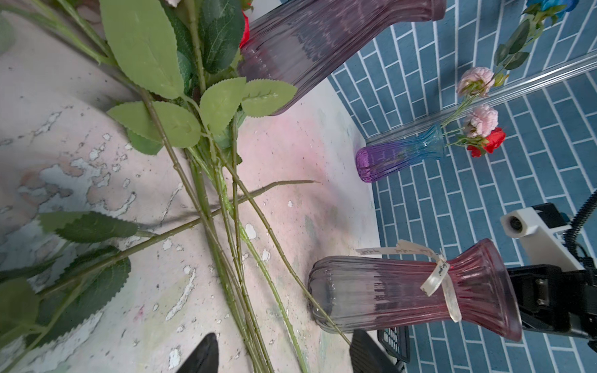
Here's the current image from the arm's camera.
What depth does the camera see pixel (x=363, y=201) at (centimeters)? I'd estimate 70.8 centimeters.
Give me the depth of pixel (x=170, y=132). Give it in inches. It's roughly 6.6 inches from the lens.
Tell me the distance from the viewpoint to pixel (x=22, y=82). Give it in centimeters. It's about 12.7 centimeters away.
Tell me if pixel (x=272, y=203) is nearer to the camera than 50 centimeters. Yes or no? Yes
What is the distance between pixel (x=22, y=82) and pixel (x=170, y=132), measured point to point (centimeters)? Roughly 7.7 centimeters in a straight line.
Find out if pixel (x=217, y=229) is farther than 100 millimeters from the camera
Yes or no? Yes
